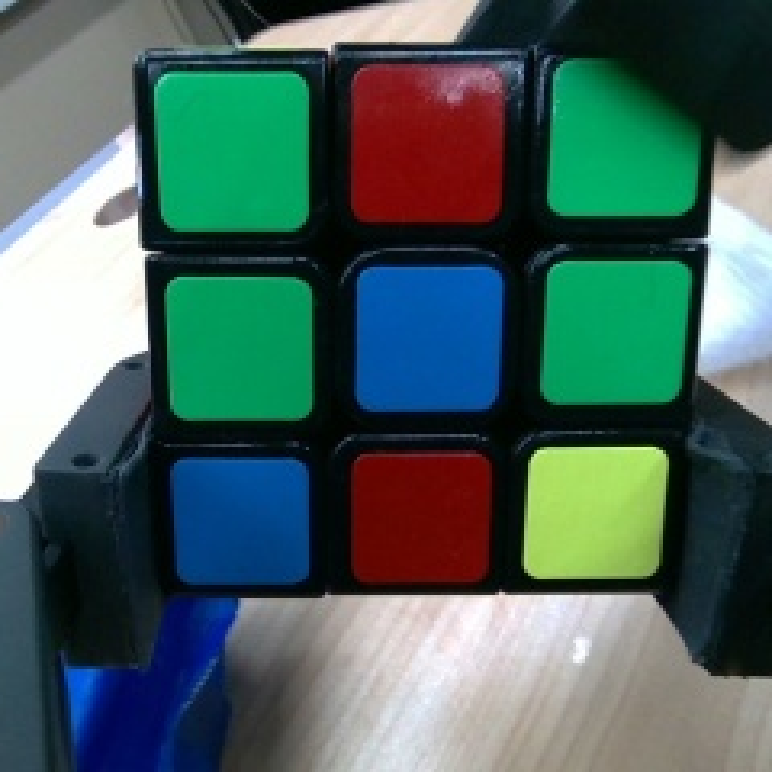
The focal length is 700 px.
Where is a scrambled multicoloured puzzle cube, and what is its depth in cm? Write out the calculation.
Location: (429, 204)
Edge pixels: (149, 322), (695, 315)
Span in pixels = √((695 − 149)² + (322 − 315)²) = 546 px
Physical span ≈ 5.8 cm
Depth = focal length × physical span ÷ span in pixels = 700 × 5.8 ÷ 546 = 7.4 cm
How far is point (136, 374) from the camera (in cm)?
9.5
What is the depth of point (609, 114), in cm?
6.9
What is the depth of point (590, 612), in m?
0.16
